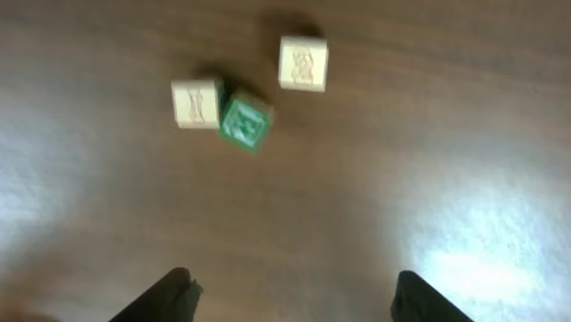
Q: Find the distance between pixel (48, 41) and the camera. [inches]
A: About 12.2 inches from the camera.
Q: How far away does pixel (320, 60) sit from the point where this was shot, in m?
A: I'd say 0.264 meters.
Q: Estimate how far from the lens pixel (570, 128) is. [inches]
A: 11.8 inches or so.
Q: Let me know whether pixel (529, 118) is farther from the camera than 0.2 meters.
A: Yes
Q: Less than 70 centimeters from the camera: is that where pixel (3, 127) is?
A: Yes
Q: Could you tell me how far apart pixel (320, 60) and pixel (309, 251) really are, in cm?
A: 17.1 centimeters or so.
